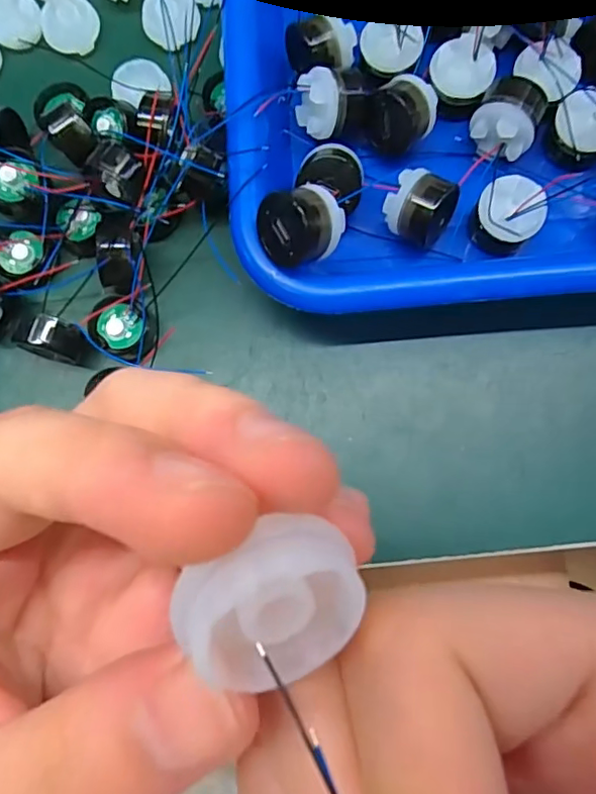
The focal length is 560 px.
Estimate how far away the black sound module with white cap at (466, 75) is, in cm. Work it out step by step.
Endpoints: (462, 33), (462, 118)
Physical size ≈ 2.9 cm
Apparent size = 118 − 33 = 85 px
Depth = focal length × physical size ÷ apparent size = 560 × 2.9 ÷ 85 = 19.1 cm
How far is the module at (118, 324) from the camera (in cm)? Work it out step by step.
Endpoints: (91, 315), (156, 341)
Physical size ≈ 2.4 cm
Apparent size = √((156 − 91)² + (341 − 315)²) = 70 px
Depth = focal length × physical size ÷ apparent size = 560 × 2.4 ÷ 70 = 19.2 cm
